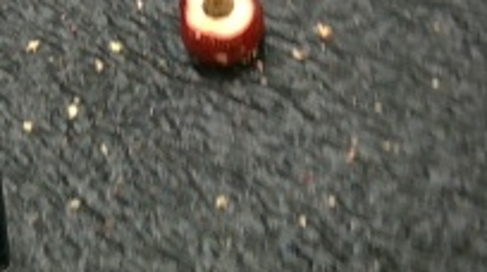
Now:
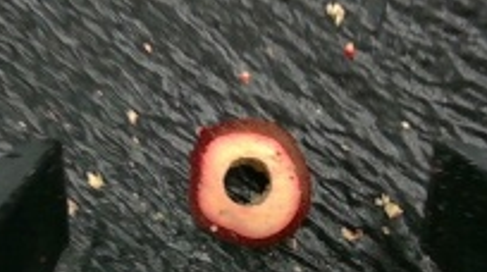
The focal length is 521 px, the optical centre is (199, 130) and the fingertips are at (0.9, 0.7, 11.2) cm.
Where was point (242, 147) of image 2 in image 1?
out of view
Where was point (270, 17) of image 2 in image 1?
out of view
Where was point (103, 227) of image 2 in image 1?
[120, 73]
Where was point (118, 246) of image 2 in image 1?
[131, 85]
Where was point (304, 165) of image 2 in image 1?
[258, 1]
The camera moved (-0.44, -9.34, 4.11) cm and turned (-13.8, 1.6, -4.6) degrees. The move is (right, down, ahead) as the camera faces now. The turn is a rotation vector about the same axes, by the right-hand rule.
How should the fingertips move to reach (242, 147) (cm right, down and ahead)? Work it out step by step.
In image 1: out of view, so can't triangulate
Depth by eye ≈ 11.8 cm
Right of the camera = (x − centre x) × depth ÷ focal length = (242 − 199) × 11.8 ÷ 521 = 1.0 cm
Down from the camera = (y − centre y) × depth ÷ focal length = (147 − 130) × 11.8 ÷ 521 = 0.4 cm
Offset = (right, down, depth) − fingertips = (1.0, 0.4, 11.8) − (0.9, 0.7, 11.2) = (0.1, -0.3, 0.6) cm
Is that point where the fingertips would close? maybe
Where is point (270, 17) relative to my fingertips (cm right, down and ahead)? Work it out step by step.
In image 1: out of view, so can't triangulate
Depth by eye ≈ 13.7 cm
Right of the camera = (x − centre x) × depth ÷ focal length = (270 − 199) × 13.7 ÷ 521 = 1.9 cm
Down from the camera = (y − centre y) × depth ÷ focal length = (17 − 130) × 13.7 ÷ 521 = -3.0 cm
Offset = (right, down, depth) − fingertips = (1.9, -3.0, 13.7) − (0.9, 0.7, 11.2) = (1.0, -3.7, 2.5) cm
Is that point where the fingertips would close? no
